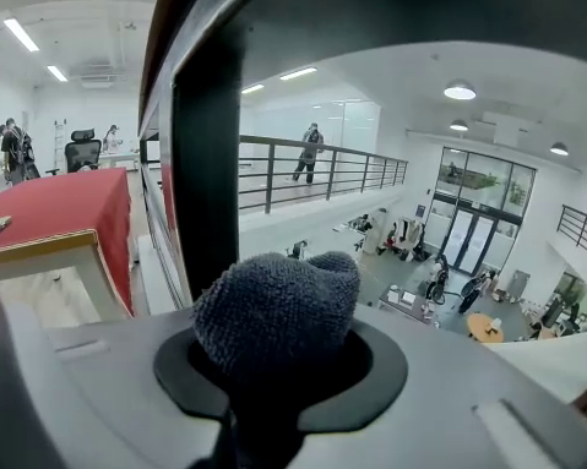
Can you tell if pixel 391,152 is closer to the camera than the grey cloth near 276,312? No.
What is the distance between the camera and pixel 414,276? 5.15 m.
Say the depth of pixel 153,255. 1.13 m.
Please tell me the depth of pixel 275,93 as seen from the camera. 4.83 m.
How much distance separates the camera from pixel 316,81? 3.91 m.
